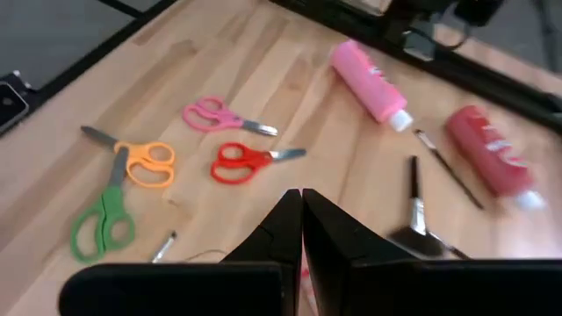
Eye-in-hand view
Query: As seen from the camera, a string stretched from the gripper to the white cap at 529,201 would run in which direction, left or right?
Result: right
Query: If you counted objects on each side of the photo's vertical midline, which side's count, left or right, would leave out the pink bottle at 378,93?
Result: left
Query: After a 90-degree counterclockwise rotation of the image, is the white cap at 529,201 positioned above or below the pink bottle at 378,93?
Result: above
